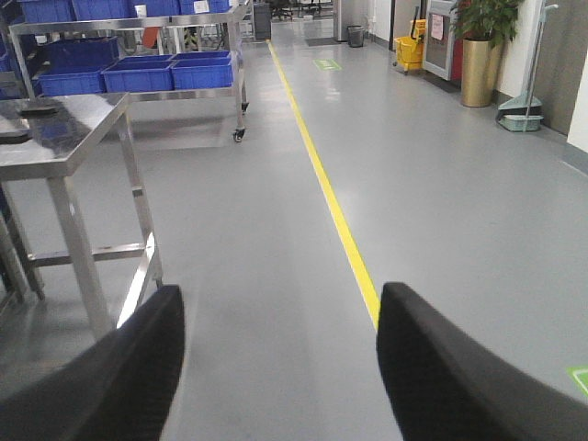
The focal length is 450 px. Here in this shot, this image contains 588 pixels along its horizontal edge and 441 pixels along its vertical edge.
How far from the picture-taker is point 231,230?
2.188 m

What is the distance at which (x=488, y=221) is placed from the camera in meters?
2.147

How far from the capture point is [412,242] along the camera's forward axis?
6.622 ft

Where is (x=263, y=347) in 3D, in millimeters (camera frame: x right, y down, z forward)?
(-72, 483, 1496)

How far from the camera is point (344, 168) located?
9.205 feet

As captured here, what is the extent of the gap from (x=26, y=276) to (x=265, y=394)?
3.377 feet

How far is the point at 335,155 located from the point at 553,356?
184.2cm

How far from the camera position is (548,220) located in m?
2.139

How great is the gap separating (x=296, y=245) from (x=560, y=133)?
2230 millimetres

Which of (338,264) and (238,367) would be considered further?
(338,264)

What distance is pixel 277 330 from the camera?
1.565 meters

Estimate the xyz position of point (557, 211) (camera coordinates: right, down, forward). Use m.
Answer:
(1.310, 0.052, 2.208)

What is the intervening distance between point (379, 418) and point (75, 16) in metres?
3.013

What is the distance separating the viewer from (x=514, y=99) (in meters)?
3.312

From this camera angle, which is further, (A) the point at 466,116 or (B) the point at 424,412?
(A) the point at 466,116

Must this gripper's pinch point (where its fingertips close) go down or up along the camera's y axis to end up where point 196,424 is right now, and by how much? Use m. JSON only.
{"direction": "down", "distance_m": 0.583}

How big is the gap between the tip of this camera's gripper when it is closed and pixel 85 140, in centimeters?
108.7

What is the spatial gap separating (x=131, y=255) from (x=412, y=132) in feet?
7.618

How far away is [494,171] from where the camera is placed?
2.658 meters

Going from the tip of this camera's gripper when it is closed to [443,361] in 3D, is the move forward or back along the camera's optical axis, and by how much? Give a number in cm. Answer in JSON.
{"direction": "back", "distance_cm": 3.8}

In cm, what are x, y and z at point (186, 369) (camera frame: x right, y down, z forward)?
(-31.1, 53.0, 143.1)

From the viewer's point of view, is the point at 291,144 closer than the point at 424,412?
No

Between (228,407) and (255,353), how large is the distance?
213mm

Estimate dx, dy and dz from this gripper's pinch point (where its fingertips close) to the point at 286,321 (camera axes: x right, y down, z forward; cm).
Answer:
(0.3, 39.4, 148.2)

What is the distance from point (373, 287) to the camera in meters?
1.753

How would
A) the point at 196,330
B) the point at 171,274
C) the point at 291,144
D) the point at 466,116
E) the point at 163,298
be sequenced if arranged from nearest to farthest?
1. the point at 163,298
2. the point at 196,330
3. the point at 171,274
4. the point at 291,144
5. the point at 466,116

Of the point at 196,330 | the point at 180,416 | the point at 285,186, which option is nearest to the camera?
the point at 180,416
